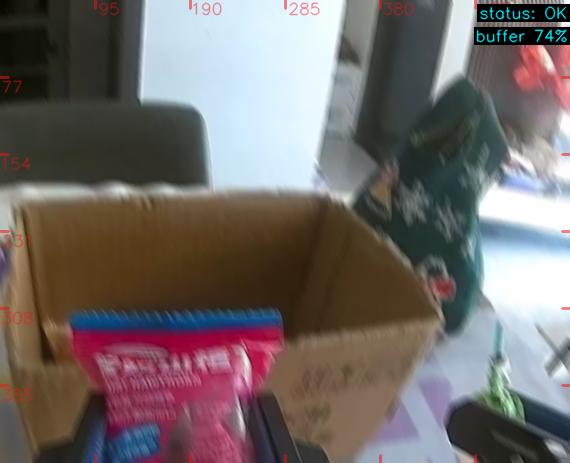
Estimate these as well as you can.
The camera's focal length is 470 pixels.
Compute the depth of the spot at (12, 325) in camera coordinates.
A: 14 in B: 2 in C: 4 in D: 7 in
D

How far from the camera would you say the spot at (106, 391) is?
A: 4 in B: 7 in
A

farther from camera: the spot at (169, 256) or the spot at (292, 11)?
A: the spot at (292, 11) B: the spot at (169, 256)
A

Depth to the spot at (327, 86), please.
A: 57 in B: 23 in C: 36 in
A

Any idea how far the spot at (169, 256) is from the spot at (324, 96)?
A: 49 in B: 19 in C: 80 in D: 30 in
A

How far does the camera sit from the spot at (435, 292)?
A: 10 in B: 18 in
B

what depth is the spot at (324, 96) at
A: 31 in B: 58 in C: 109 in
B

